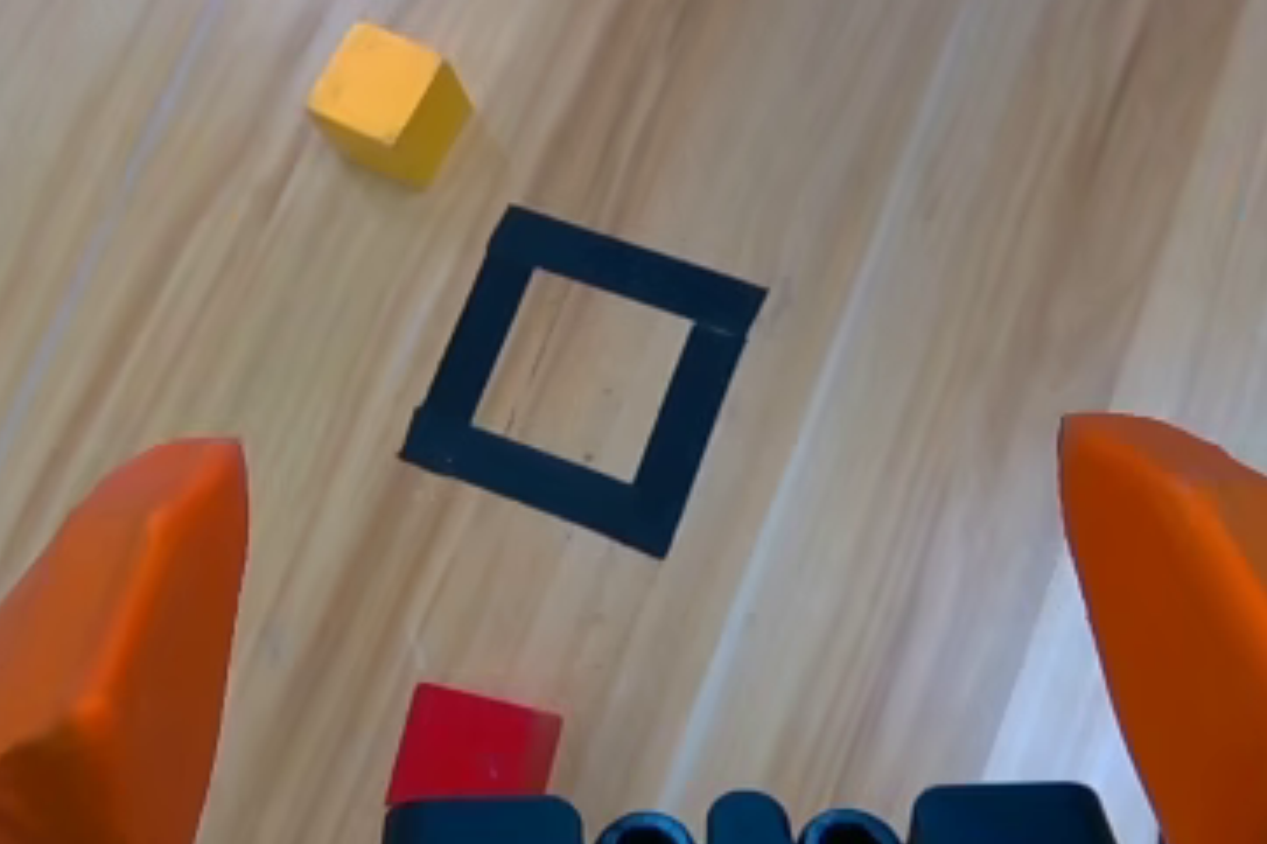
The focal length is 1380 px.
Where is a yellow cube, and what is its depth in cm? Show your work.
Pixel: (390, 106)
Edges: (328, 68), (453, 139)
Span in the image = √((453 − 328)² + (139 − 68)²) = 144 px
Real span ≈ 5.2 cm
Depth = focal length × real span / span in the image = 1380 × 5.2 / 144 = 49.8 cm
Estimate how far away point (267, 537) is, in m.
0.496
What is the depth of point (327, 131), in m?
0.508
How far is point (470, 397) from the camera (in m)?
0.495
